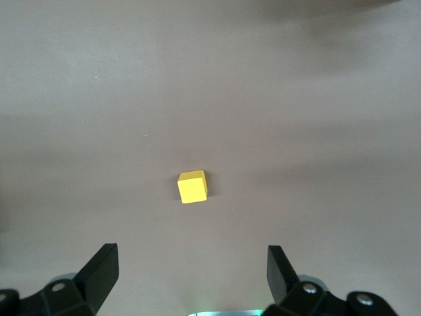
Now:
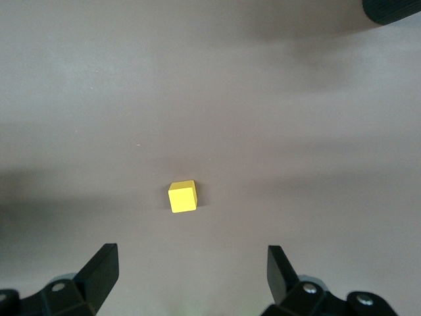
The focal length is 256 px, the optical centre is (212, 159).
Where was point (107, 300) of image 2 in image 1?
[120, 290]
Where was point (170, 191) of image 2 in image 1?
[179, 182]
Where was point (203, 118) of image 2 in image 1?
[212, 106]
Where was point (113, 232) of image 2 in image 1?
[123, 224]
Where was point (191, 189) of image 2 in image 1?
[201, 179]
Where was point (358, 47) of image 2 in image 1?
[378, 23]
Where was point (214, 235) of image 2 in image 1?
[225, 225]
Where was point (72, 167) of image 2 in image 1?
[80, 159]
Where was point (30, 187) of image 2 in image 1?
[39, 180]
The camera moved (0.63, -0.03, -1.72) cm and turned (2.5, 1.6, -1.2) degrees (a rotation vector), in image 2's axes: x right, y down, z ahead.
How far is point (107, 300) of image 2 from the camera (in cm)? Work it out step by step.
Match in image 1: (120, 290)
Lens distortion: small
With the camera's turn undone = (120, 290) rotated by (-2.5, -1.6, 1.2) degrees = (107, 304)
Disparity in y = 304 - 300 = 4 px, too small to triangulate
Depth by eye ≈ 63.3 cm
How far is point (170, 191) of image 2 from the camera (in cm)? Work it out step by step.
Match in image 1: (179, 182)
Lens distortion: small
With the camera's turn undone = (179, 182) rotated by (-2.5, -1.6, 1.2) degrees = (171, 193)
Disparity in y = 193 - 191 = 2 px, too small to triangulate
Depth by eye ≈ 50.0 cm
